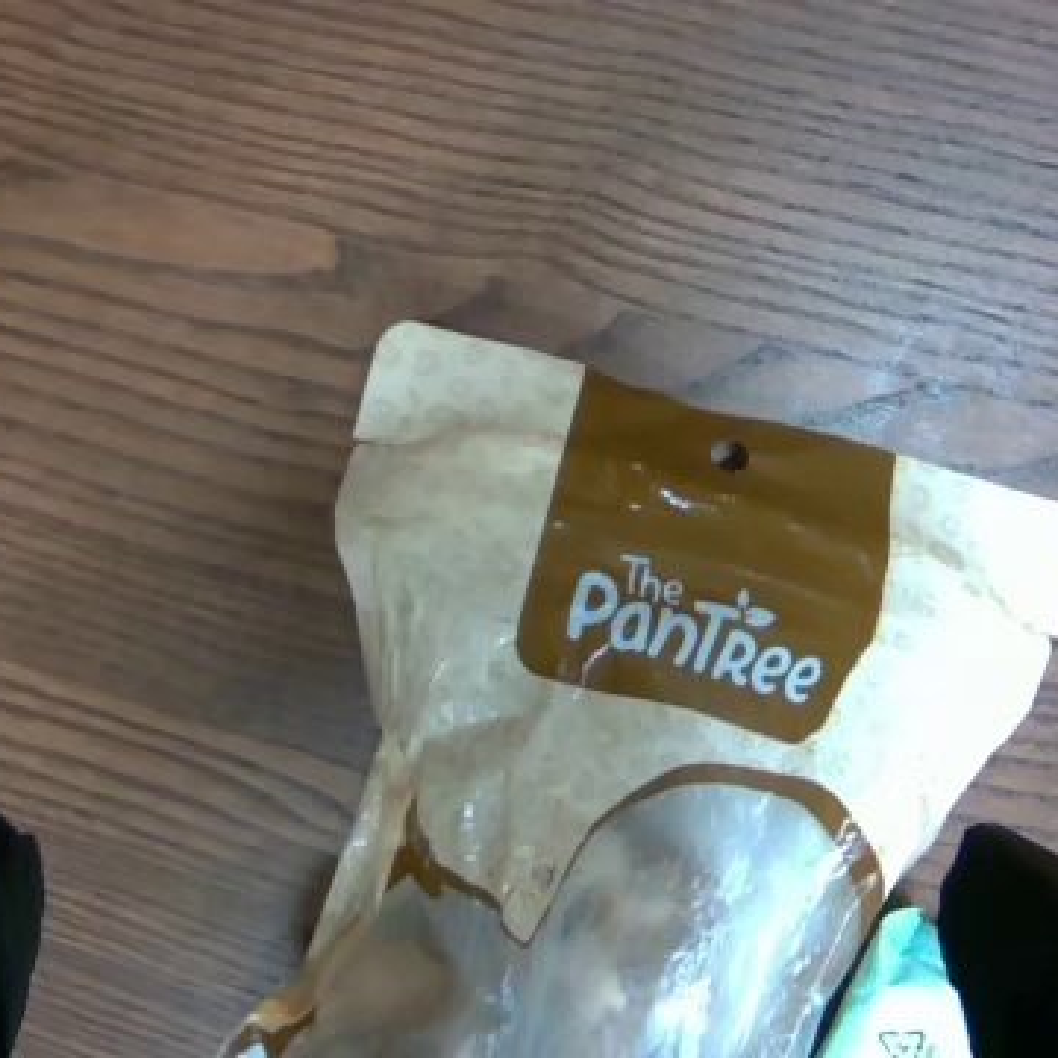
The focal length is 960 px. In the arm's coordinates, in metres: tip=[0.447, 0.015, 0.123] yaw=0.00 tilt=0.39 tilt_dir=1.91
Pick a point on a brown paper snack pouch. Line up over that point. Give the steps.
Brown paper snack pouch: pixel (715, 612)
Where the gripper would land: (537, 667)
Offset right in the picture ≈ 0.033 m
Offset up in the picture ≈ 0.010 m
Picture right, in the arm's axes = (cos(yaw), sin(yaw)) = (cos(0.00), sin(0.00)) = (1.000, 0.000)
Picture up, in the arm's axes = (-sin(yaw), cos(yaw)) = (0.000, 1.000)
Move = offset right · picture right + offset up · picture up = 0.033 · (1.000, 0.000) + 0.010 · (0.000, 1.000) = (0.033, 0.010) m
New position = tip + move = (0.447, 0.015) + (0.033, 0.010) = (0.480, 0.025) m
Distance to move = √(0.033² + 0.010²) = 0.034 m
Lined up already (within 0.02 m)? 0.034 ≥ 0.02, so no
